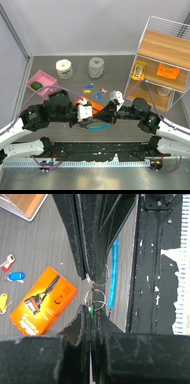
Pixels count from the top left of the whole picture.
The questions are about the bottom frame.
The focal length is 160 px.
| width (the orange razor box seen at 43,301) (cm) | 10.4 |
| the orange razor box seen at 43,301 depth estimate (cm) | 40.3 |
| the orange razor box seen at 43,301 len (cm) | 17.8 |
